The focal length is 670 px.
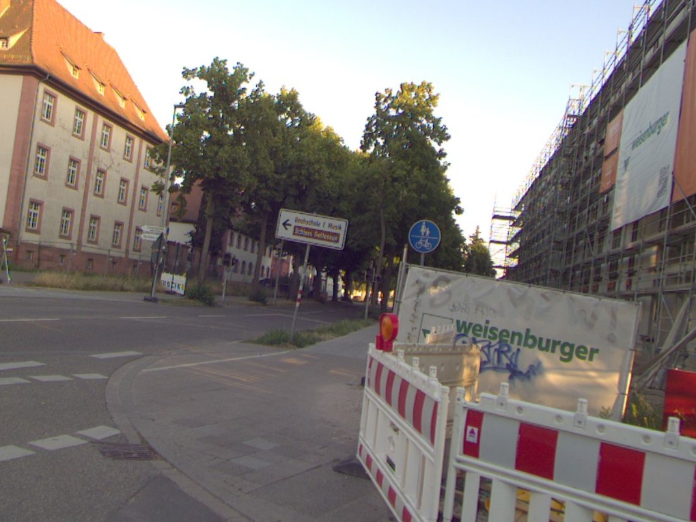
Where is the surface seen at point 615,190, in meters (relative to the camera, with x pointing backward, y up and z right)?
(-40.70, 3.84, 14.87)

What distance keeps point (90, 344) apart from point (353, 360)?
5.97 meters

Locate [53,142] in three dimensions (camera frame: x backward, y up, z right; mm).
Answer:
(-40537, 7227, -18594)

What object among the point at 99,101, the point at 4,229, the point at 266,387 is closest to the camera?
the point at 266,387

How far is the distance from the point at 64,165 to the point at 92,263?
26.5 feet

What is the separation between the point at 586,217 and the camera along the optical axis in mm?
48996

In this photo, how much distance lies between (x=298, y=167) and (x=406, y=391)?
42234mm

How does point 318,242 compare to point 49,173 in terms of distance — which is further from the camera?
point 49,173

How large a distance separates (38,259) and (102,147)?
10287 millimetres

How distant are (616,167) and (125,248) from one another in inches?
1383

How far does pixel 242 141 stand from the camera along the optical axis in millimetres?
35860

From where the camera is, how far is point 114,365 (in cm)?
956

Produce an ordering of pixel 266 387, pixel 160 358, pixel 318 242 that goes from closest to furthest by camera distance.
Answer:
pixel 266 387 < pixel 160 358 < pixel 318 242

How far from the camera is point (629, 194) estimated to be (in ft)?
106

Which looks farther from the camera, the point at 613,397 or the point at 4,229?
the point at 4,229

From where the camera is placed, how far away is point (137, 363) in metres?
10.2

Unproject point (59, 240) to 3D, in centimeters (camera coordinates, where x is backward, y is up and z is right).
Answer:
(-4242, 130, -1907)

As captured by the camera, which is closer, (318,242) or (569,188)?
(318,242)

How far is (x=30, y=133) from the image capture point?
3813 centimetres

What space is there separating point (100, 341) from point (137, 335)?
2281 millimetres

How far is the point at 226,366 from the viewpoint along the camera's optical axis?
11.1 meters

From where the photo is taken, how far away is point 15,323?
12.5 m

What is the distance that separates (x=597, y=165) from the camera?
44.0m
